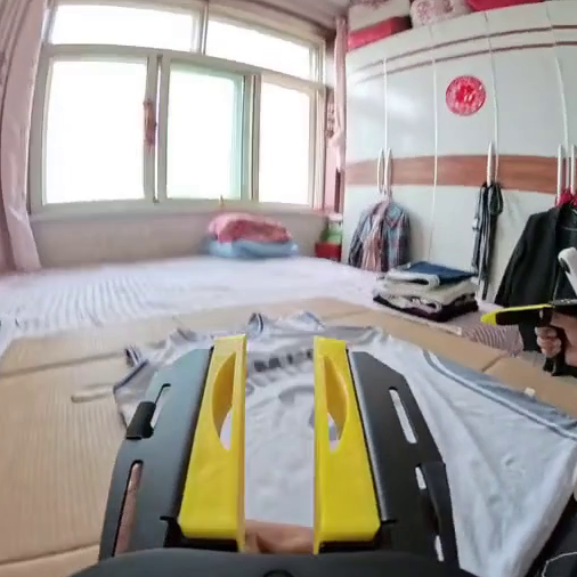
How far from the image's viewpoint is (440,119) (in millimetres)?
1986

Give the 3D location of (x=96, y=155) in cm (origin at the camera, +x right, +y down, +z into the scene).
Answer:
(-140.1, -104.5, 205.5)

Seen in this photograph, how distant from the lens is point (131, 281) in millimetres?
1456

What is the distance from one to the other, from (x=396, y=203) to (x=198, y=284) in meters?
1.67

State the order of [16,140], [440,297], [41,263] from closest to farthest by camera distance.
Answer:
[440,297] → [16,140] → [41,263]

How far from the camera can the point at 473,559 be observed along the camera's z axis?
188mm

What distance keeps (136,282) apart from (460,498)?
4.947ft

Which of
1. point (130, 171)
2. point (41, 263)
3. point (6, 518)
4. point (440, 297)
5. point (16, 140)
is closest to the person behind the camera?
point (6, 518)

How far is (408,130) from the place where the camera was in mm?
2220

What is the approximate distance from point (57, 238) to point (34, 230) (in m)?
0.17

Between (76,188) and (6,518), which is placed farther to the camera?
(76,188)

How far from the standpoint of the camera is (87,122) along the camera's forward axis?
196.1 centimetres

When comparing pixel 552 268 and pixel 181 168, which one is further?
pixel 181 168

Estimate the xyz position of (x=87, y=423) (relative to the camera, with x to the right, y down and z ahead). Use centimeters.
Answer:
(-27.4, 17.6, 35.5)

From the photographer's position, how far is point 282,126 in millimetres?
2958

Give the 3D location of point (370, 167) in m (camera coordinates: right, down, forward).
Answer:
(0.679, -1.019, 2.570)

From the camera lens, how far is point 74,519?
203 mm

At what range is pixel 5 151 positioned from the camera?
134.5 centimetres

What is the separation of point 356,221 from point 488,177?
120.1cm

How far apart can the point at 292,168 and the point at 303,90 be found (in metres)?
0.84

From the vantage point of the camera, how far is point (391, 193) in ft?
7.95

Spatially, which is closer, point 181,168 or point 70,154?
point 70,154

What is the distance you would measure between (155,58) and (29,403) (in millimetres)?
2748
